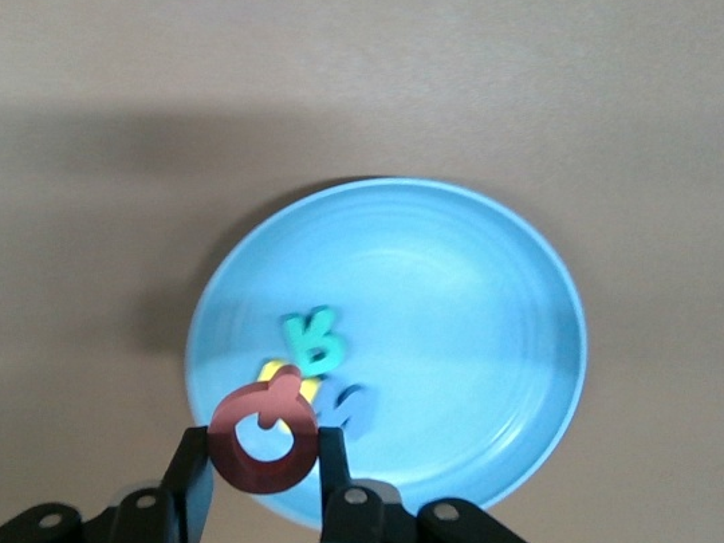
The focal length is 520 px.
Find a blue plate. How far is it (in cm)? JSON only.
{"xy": [453, 302], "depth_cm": 26.6}
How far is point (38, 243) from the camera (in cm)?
26.5
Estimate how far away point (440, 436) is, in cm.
28.7
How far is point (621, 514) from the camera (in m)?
0.308
